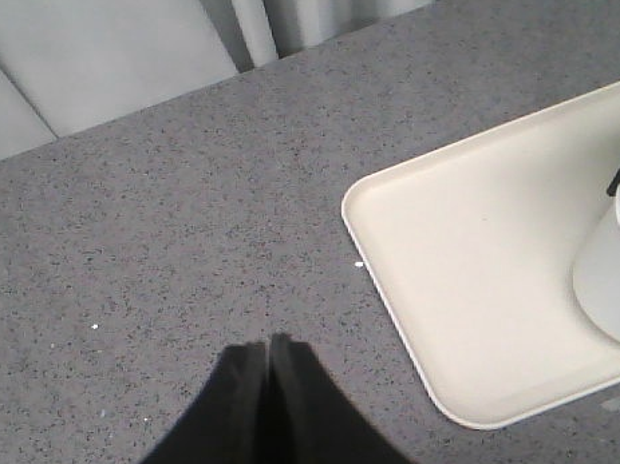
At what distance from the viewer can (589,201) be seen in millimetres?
507

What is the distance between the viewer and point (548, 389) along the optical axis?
43.1 cm

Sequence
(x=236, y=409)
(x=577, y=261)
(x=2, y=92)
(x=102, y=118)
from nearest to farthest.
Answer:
1. (x=236, y=409)
2. (x=577, y=261)
3. (x=2, y=92)
4. (x=102, y=118)

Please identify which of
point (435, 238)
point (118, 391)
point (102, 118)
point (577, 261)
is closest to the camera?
point (577, 261)

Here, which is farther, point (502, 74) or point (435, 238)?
point (502, 74)

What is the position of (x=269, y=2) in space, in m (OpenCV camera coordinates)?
(-0.039, -0.223, 0.639)

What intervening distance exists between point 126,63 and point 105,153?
86mm

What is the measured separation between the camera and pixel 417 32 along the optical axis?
647 mm

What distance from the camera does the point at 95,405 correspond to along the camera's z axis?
0.471m

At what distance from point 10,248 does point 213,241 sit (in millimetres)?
187

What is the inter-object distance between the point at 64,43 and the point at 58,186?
5.09 inches

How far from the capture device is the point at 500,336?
456 millimetres

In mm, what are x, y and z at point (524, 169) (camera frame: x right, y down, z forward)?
(168, -50, 532)

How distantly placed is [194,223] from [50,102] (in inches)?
7.71

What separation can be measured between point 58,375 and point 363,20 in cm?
46.0

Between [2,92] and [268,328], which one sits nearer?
[268,328]

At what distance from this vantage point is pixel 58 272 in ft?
1.788

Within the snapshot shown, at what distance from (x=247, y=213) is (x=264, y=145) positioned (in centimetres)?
7.7

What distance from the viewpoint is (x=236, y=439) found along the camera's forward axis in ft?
0.253

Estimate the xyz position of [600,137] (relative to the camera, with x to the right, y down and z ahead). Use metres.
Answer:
(0.228, -0.075, 0.538)

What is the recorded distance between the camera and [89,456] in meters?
0.450

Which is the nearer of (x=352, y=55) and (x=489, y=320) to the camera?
(x=489, y=320)

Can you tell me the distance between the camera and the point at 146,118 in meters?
0.637
